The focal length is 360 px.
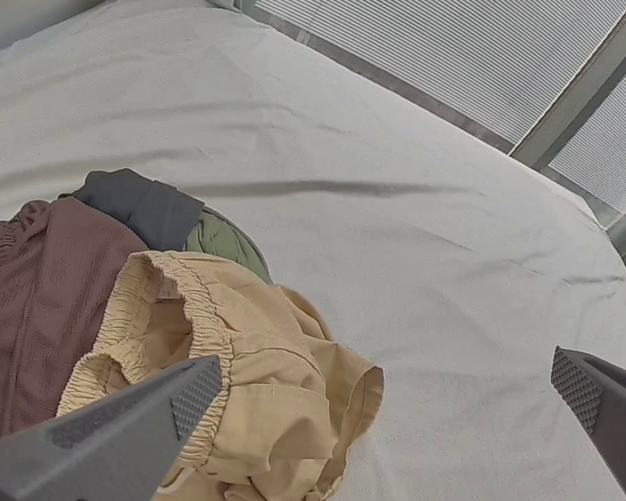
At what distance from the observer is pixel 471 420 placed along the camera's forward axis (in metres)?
0.447

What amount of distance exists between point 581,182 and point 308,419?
1712mm

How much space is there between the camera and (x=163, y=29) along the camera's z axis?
716 millimetres

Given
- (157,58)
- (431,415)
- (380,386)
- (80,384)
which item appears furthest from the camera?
(157,58)

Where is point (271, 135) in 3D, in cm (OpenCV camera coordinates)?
(-8.2, -21.2, 65.1)

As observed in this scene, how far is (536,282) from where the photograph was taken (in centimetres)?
72.5

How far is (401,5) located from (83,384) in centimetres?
130.5

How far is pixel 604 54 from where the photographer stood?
0.973 m

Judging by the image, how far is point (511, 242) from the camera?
2.590ft

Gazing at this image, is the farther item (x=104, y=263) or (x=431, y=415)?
(x=431, y=415)

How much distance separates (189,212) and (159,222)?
0.145 ft

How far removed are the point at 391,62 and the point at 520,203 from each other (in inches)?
27.53

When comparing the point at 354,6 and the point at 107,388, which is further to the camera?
the point at 354,6

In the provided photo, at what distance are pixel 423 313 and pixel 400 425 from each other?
0.597 feet

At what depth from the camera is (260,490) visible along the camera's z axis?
0.896 feet

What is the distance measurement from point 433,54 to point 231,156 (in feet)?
3.252

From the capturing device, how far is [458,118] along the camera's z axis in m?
1.323

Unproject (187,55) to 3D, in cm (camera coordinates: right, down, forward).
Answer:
(-28.8, -40.7, 69.6)

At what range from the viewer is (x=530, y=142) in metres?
1.333

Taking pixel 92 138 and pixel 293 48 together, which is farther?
pixel 293 48

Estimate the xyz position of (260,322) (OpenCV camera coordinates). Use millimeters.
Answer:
(-44, 60, 304)

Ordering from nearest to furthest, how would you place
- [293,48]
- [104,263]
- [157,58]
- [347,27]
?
[104,263] < [157,58] < [293,48] < [347,27]

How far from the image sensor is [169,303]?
14.13 inches
